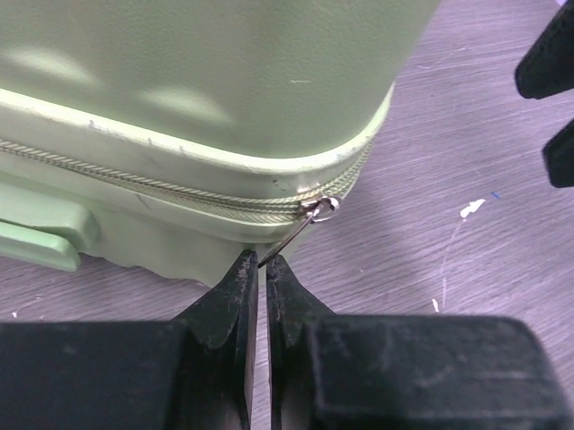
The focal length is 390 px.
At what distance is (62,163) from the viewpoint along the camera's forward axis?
11.8cm

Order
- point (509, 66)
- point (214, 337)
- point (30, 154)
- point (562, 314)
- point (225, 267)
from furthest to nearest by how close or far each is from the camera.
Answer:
point (509, 66)
point (562, 314)
point (225, 267)
point (30, 154)
point (214, 337)

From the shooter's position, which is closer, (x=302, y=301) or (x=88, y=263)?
(x=302, y=301)

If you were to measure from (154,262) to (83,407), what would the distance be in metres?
0.17

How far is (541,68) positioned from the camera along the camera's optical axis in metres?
0.13

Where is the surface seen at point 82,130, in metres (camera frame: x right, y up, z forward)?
(-0.057, 0.024, 0.105)

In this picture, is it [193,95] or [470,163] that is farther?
[470,163]

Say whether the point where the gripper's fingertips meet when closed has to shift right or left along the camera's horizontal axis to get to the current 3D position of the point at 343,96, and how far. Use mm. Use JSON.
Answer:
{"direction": "right", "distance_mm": 24}

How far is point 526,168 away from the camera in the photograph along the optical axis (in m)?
0.34

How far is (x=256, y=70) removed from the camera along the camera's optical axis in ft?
0.28

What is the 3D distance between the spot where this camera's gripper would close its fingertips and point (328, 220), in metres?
0.13

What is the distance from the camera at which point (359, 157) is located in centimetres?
12.4

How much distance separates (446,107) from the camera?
0.35m

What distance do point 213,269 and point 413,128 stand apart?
224 mm

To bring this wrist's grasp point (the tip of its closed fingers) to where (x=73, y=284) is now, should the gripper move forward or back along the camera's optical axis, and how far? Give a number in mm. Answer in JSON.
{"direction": "forward", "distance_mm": 63}

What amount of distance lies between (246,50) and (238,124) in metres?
0.02

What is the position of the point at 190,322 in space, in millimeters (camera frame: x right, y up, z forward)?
(-20, -23, 81)

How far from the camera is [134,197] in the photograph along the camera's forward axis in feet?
0.41

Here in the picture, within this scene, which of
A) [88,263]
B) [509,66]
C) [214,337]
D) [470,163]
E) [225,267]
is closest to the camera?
[214,337]

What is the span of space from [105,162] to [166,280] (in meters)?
0.12

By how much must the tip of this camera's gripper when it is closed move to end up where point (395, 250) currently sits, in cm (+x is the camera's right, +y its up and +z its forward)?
(8.5, -0.6, 12.4)

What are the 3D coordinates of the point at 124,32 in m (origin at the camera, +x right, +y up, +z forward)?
(-0.036, 0.041, 0.084)

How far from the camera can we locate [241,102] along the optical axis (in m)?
0.09

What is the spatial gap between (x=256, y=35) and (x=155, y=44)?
0.93 inches

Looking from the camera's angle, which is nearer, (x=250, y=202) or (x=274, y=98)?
(x=274, y=98)

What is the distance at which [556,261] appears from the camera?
30.2 cm

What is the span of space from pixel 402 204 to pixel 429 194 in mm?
26
